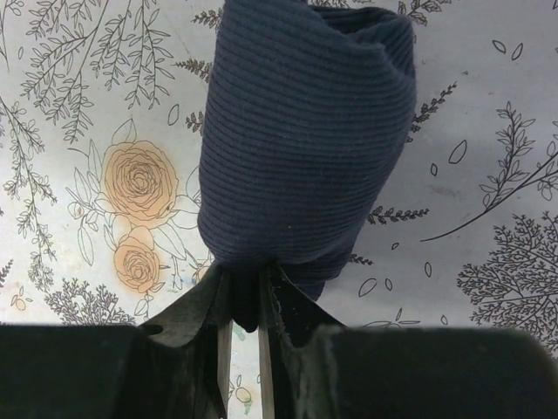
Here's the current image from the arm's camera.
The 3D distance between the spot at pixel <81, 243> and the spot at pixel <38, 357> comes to 6.8 inches.
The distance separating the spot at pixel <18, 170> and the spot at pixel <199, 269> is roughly 4.3 inches.
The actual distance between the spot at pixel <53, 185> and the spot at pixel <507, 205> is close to 7.7 inches.
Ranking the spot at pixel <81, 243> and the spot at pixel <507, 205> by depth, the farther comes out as the spot at pixel <81, 243>.
